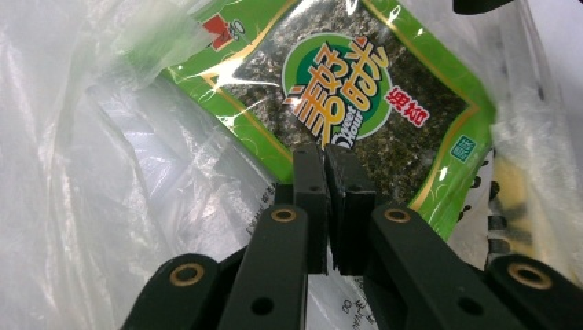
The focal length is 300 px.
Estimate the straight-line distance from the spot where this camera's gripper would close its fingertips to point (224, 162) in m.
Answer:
0.038

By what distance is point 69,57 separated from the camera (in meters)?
0.116

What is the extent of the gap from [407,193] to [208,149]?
8.3cm

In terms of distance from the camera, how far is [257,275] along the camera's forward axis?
5.3cm

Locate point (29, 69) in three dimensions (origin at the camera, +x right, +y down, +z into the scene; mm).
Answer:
(-97, -36, 110)

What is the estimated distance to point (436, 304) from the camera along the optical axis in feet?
0.149

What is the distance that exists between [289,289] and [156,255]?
0.071 m

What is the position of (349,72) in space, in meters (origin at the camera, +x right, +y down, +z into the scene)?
(0.026, -0.042, 0.135)

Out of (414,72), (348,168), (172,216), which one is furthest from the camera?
(414,72)

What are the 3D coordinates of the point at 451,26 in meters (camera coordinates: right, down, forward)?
(0.104, -0.090, 0.193)

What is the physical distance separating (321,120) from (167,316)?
96mm

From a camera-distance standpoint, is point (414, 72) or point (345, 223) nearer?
point (345, 223)

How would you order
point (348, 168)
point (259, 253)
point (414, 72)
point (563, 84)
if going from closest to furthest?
point (259, 253) < point (348, 168) < point (414, 72) < point (563, 84)

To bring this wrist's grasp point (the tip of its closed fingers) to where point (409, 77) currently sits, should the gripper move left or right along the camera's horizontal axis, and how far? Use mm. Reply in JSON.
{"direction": "right", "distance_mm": 46}

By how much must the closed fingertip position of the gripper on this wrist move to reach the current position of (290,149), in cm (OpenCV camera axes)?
(-1.0, -0.8, 0.3)

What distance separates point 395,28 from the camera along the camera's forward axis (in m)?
0.147

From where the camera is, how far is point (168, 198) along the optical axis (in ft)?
0.362

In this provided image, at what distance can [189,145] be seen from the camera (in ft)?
0.391

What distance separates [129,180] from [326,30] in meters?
0.105

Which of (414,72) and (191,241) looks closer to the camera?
(191,241)

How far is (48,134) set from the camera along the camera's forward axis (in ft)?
0.343

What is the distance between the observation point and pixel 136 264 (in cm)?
10.1

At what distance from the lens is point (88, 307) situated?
0.311 feet

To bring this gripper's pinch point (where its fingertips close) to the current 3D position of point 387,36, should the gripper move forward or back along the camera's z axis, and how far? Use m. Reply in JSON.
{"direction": "forward", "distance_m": 0.034}

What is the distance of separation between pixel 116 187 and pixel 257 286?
0.261 ft

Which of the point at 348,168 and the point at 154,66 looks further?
the point at 154,66

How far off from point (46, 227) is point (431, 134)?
152mm
